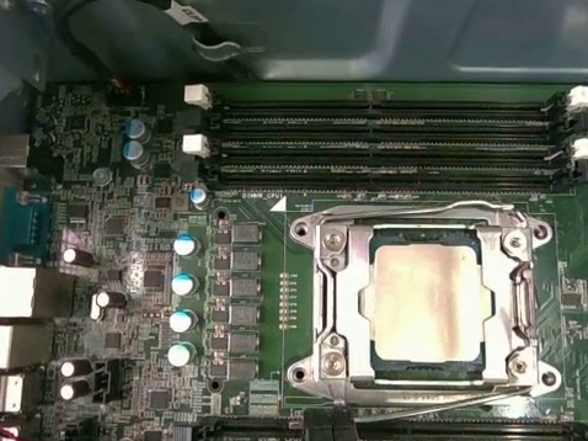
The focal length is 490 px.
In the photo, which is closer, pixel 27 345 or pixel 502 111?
pixel 27 345

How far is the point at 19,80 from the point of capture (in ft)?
0.519

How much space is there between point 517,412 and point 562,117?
0.112m

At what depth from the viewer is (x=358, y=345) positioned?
17.8 centimetres

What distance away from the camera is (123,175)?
200 mm

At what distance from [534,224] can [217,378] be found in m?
0.137

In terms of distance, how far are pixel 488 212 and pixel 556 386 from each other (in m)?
0.070

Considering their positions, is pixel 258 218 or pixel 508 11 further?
pixel 258 218

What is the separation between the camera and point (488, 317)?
17.9cm

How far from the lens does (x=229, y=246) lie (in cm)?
19.2

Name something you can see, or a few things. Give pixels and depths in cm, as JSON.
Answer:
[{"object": "shiny metal cover", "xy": [336, 298], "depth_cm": 18.3}]

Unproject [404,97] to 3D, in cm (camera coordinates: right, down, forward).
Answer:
(4.5, -5.0, 20.2)

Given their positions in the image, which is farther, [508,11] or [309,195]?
[309,195]

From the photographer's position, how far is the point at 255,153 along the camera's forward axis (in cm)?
19.7

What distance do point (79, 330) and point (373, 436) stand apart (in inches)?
4.70

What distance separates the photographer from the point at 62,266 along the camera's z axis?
0.193 meters

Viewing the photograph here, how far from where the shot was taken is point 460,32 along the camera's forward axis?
6.82 inches

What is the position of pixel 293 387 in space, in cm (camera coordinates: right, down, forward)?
(0.0, 6.3, 18.2)
